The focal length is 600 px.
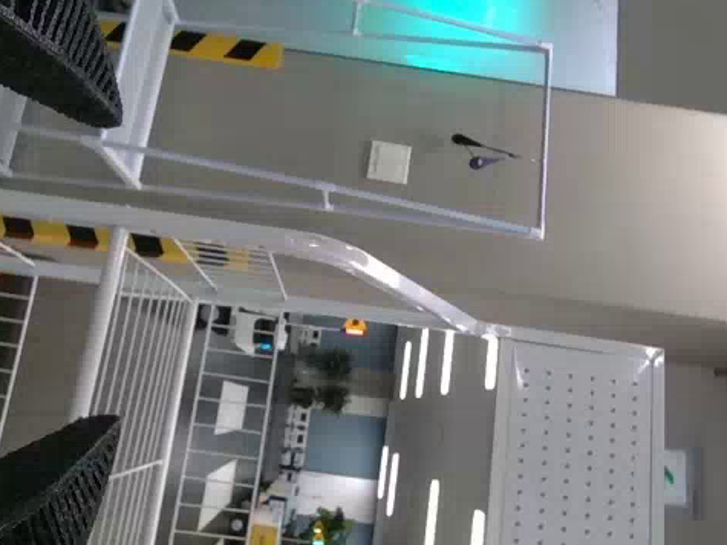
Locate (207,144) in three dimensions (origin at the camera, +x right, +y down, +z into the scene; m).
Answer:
(-0.464, -0.381, 1.781)

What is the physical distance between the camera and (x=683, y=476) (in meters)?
2.538

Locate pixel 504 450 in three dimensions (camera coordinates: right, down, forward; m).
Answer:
(0.150, 0.191, 0.644)

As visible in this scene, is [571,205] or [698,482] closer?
[571,205]

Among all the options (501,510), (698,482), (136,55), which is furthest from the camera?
(698,482)

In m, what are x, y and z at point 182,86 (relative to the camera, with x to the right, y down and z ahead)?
(-0.550, -0.567, 1.819)

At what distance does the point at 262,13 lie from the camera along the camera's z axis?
1890mm

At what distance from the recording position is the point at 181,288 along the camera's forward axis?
651 mm

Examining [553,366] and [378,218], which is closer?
[553,366]

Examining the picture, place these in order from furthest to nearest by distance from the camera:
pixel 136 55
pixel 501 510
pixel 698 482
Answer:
1. pixel 698 482
2. pixel 136 55
3. pixel 501 510

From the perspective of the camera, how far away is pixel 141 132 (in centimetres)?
164.2

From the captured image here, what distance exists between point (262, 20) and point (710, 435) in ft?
7.735

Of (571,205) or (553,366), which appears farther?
(571,205)

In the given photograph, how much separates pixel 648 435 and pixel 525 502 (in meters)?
0.158

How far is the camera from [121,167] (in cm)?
150.1

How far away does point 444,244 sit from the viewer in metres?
1.746

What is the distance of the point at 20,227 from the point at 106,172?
0.963ft

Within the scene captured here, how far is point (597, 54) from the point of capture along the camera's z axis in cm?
194.8

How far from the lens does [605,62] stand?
6.375ft

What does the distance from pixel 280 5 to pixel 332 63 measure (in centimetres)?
26.3

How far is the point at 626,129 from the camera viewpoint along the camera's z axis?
1.871 m

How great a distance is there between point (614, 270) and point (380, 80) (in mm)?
906

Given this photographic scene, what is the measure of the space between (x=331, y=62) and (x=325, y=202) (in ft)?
1.721
